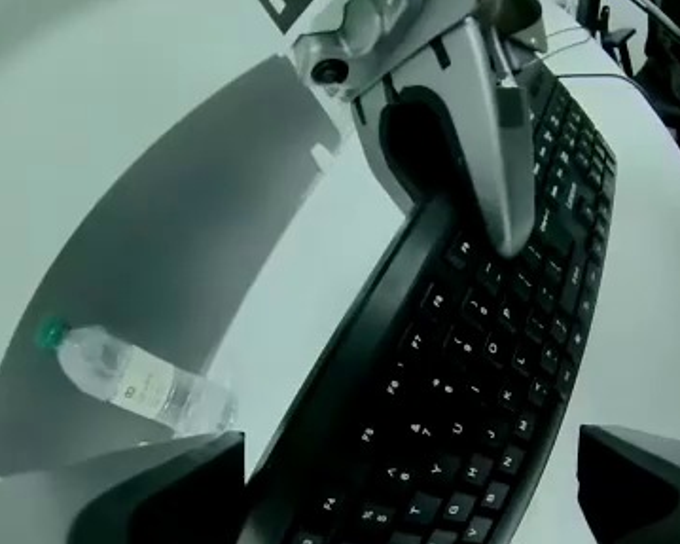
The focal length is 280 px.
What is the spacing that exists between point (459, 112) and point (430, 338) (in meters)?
0.103

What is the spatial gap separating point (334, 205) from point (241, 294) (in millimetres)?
209

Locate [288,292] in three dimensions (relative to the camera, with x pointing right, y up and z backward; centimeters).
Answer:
(-7.1, -2.8, -40.2)

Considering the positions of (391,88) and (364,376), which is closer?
(364,376)

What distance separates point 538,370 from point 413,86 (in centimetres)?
16.0

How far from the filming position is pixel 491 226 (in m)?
0.120

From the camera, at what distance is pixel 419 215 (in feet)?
0.416

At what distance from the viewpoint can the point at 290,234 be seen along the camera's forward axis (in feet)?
1.692

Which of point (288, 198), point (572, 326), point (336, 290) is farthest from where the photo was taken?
point (288, 198)

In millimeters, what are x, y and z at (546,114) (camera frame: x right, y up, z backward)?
(141, 119, -157)

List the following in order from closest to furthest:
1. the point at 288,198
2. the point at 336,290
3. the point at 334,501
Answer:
the point at 334,501, the point at 336,290, the point at 288,198

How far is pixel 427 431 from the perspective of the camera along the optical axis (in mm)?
110

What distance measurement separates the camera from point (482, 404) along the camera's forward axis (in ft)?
0.372

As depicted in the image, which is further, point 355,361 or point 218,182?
point 218,182

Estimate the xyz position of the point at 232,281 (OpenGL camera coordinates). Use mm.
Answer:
(-171, -14, -462)

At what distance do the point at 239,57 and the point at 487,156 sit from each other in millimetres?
950

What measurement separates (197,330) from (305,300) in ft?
0.589

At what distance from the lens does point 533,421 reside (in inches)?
4.48

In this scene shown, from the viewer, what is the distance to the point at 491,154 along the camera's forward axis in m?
0.108

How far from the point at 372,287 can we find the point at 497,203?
6.8 centimetres

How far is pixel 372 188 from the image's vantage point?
0.442 m

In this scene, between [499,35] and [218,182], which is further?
[218,182]

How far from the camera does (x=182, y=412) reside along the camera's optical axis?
0.286m
